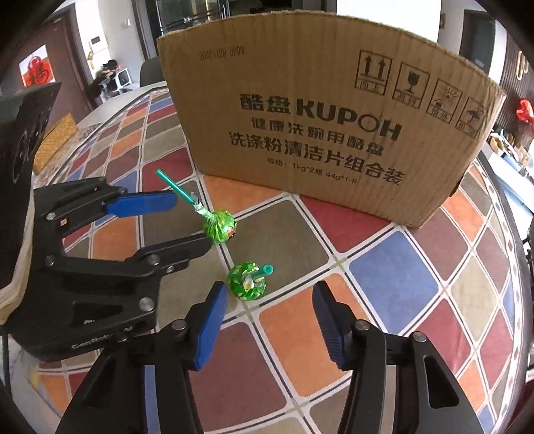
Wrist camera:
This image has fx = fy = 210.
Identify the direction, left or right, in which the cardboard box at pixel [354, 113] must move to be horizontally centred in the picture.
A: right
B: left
B
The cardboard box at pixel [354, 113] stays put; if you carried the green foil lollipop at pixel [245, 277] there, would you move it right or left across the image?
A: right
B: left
A
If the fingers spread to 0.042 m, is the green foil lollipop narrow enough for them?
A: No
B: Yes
B
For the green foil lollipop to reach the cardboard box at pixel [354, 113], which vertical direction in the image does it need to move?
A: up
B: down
A
